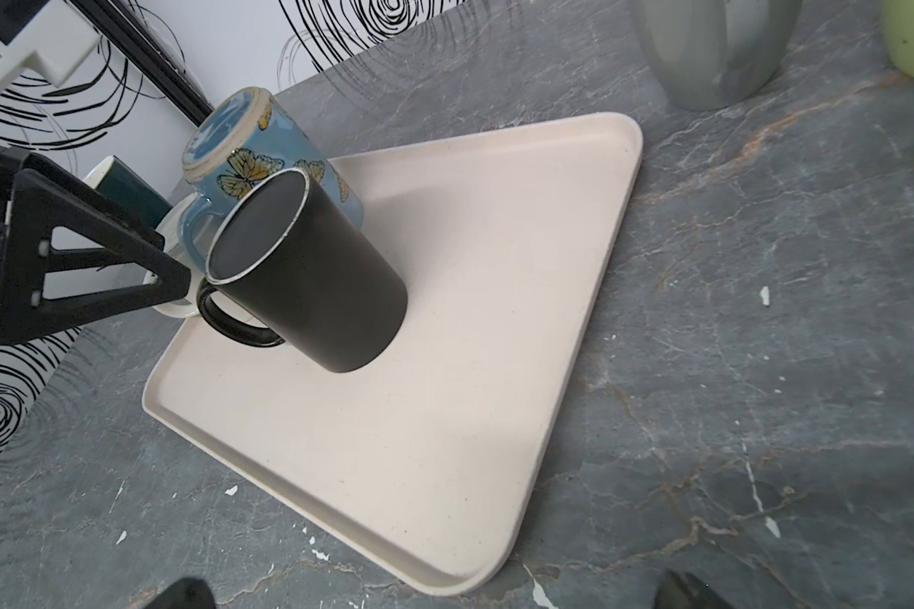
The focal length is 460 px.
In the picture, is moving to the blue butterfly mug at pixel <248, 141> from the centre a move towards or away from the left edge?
Towards

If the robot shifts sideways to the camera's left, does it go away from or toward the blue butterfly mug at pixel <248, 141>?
Toward

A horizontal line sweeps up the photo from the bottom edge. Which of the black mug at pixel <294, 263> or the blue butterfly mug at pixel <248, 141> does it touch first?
The black mug

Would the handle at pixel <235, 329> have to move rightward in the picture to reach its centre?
Yes

